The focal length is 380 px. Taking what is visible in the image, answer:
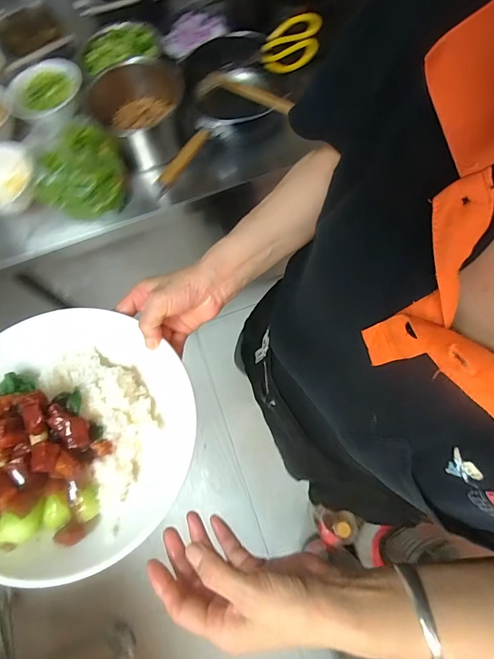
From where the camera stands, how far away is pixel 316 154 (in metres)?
0.396

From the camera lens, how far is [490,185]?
0.530ft

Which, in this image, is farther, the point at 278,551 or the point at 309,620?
the point at 278,551

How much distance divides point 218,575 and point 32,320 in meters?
0.281

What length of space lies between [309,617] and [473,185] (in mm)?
297

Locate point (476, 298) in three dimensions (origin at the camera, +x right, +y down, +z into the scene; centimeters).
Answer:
(11.0, -1.9, 19.2)

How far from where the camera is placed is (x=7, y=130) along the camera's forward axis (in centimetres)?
68.6

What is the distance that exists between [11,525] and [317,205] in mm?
392

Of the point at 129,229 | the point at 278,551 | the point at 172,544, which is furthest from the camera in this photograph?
the point at 278,551

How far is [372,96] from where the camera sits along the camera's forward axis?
0.303 m

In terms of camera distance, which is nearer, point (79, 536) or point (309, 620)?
point (309, 620)

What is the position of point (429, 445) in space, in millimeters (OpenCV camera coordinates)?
(102, 61, 237)

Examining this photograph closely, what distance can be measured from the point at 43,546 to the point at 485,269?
0.377 meters

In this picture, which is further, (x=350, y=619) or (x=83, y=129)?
(x=83, y=129)

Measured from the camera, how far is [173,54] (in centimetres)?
73.2

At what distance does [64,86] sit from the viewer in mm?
696

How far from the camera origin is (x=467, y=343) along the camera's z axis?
0.612 feet

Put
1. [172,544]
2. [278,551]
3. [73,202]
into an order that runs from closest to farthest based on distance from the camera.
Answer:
[172,544], [73,202], [278,551]

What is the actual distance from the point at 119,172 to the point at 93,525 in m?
0.591

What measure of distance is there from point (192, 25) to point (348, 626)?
1013 mm

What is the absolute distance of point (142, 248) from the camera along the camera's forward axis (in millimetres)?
835

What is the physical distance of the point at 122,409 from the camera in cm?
37.5

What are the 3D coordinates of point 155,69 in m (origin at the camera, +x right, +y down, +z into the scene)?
(-0.181, -0.513, 0.664)
